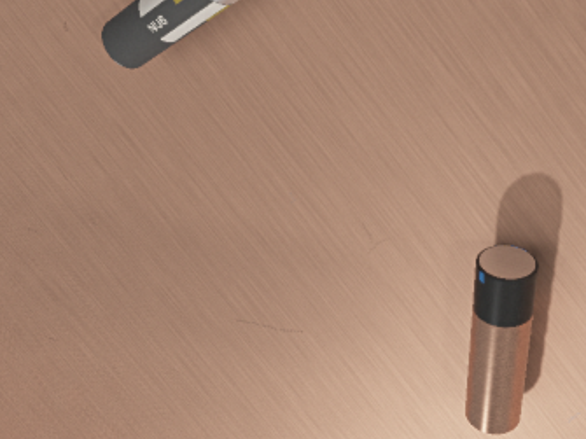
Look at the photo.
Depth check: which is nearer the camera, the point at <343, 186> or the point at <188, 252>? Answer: point at <343, 186>
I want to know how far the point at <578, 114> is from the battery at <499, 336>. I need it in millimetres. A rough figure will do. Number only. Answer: 56
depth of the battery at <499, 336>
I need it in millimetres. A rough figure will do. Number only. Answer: 203
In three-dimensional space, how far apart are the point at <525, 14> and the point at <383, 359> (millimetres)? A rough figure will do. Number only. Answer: 113
